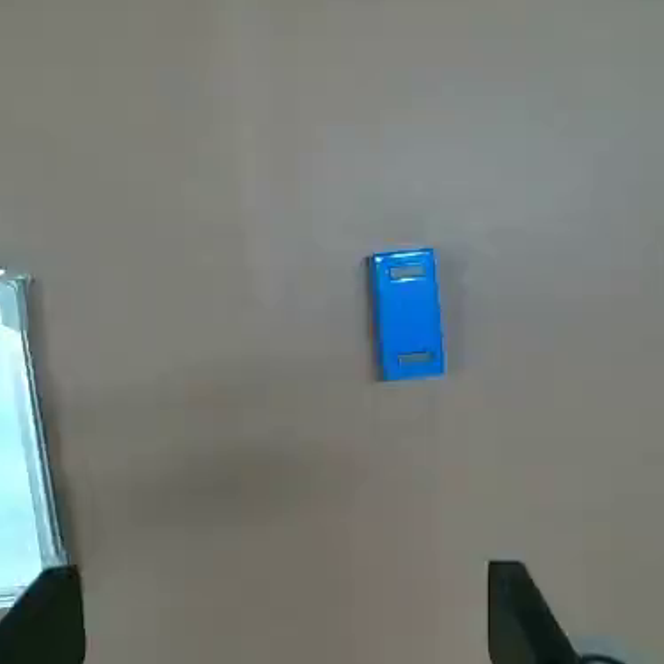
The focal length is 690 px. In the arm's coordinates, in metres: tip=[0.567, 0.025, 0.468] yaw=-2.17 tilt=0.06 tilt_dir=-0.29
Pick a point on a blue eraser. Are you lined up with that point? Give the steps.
Blue eraser: at (403, 277)
Going straight down, the gripper lands at: (330, 357)
Gap right in the picture ≈ 0.062 m
Gap up in the picture ≈ 0.069 m
Picture right, in the arm's axes = (cos(yaw), sin(yaw)) = (cos(-2.17), sin(-2.17)) = (-0.564, -0.826)
Picture up, in the arm's axes = (-sin(yaw), cos(yaw)) = (0.826, -0.564)
Move = gap right × picture right + gap up × picture up = 0.062 × (-0.564, -0.826) + 0.069 × (0.826, -0.564) = (0.022, -0.090) m
Goal = tip + move = (0.567, 0.025) + (0.022, -0.090) = (0.589, -0.065) m
Distance to move = √(0.022² + (-0.090)²) = 0.093 m
Lined up (within 0.02 m)? 0.093 ≥ 0.02, so no
